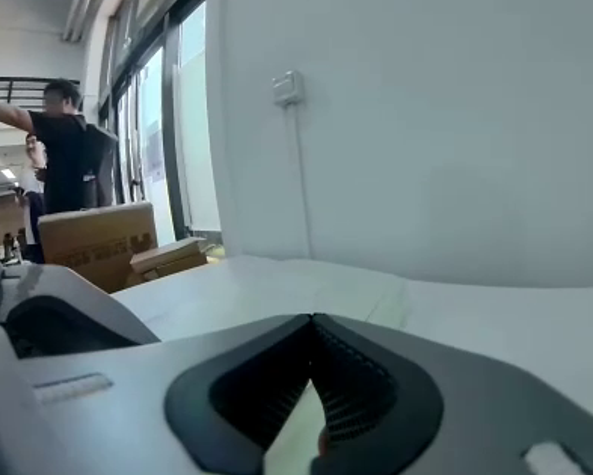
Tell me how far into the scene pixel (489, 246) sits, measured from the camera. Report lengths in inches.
15.0 inches.
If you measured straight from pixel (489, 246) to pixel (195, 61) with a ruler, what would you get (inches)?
73.4 inches.
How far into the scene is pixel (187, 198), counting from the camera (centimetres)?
158.2 centimetres.
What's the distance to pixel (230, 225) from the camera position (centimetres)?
80.5 centimetres.
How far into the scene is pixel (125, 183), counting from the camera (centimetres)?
205.1 centimetres.
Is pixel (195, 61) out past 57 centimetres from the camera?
Yes.
